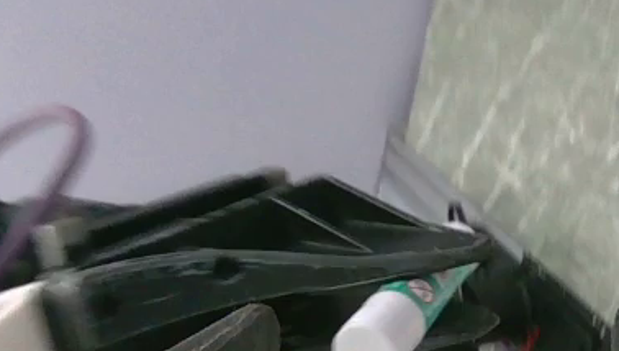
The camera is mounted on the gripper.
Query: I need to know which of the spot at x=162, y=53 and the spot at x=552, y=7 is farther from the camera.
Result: The spot at x=162, y=53
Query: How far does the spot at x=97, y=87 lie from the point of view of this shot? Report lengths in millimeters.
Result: 721 millimetres
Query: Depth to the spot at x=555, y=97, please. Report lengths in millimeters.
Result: 584 millimetres
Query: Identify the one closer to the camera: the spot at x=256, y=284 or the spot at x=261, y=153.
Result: The spot at x=256, y=284
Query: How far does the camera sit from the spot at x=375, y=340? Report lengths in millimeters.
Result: 198 millimetres
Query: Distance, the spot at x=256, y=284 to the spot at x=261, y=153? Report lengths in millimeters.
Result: 589 millimetres
